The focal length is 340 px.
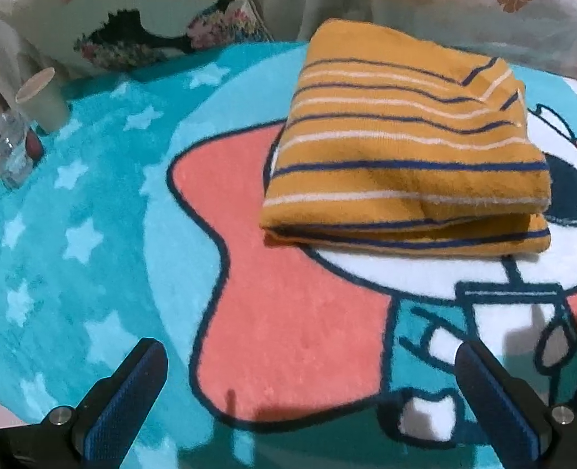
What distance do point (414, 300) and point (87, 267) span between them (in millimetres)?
282

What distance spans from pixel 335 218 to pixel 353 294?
0.055 metres

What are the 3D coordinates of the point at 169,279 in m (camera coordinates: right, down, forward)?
(-0.096, 0.036, 0.260)

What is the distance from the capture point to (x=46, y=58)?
0.399 metres

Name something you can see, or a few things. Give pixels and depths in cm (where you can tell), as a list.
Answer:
- clear glass (8, 147)
- paper cup (41, 100): 36.5 cm
- teal cartoon blanket (55, 258): 29.4 cm

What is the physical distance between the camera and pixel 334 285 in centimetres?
23.6

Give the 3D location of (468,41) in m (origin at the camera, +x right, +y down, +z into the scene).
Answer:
(0.223, -0.247, 0.339)

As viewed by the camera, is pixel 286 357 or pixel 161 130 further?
pixel 161 130

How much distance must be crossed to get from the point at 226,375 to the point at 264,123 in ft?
0.782

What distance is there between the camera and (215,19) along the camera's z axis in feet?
1.226

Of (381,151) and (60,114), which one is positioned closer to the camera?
(381,151)

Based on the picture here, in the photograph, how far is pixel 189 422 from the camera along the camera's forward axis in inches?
7.91

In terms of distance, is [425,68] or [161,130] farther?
[161,130]

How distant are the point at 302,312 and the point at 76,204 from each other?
0.277 meters

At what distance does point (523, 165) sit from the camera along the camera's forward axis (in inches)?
6.42

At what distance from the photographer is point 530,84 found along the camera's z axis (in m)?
0.315

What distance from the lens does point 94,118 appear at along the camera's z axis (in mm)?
404

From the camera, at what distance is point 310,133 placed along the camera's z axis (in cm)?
22.6
